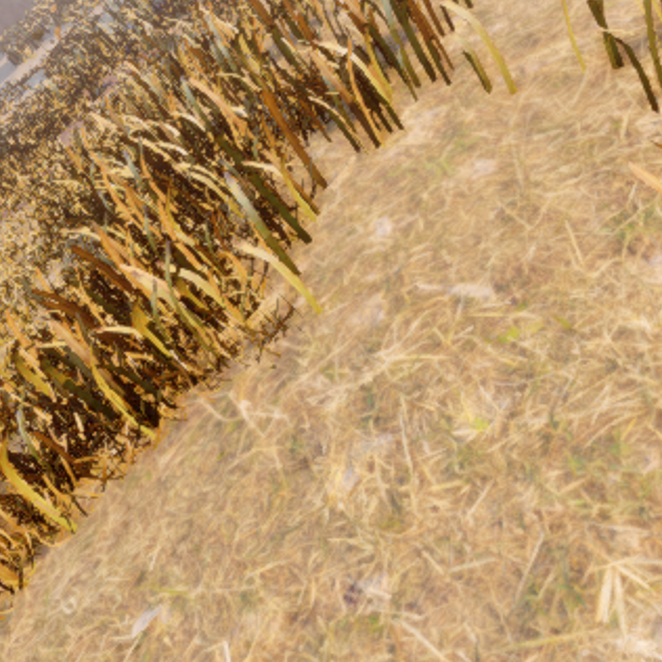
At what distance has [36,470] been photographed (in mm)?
5656

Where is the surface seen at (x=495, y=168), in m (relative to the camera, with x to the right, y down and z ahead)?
(1.25, -1.25, 5.11)

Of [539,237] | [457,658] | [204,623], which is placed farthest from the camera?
[539,237]

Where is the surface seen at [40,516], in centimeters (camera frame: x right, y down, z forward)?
(-219, 139, 505)

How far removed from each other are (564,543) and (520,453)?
1.71 feet

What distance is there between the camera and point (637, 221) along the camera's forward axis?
395 cm

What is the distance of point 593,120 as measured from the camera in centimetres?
484

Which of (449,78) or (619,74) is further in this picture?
(449,78)

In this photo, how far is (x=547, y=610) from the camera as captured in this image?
2773 mm

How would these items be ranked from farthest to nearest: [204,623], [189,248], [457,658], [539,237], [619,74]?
[189,248], [619,74], [539,237], [204,623], [457,658]

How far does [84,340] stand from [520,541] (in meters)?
3.50

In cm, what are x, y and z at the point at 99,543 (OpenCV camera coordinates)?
(-163, 148, 472)

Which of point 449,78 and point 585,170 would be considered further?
point 449,78

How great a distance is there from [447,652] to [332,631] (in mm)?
605

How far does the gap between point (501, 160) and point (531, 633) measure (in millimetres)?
3518

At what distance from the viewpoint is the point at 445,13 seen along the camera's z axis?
7.22 m

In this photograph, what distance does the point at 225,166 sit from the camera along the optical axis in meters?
7.55

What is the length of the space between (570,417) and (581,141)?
92.9 inches

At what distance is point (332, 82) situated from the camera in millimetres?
6053

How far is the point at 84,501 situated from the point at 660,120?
498 cm

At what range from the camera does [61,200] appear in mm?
11303

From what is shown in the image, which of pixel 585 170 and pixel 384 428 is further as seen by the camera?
pixel 585 170

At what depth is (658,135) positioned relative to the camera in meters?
4.35
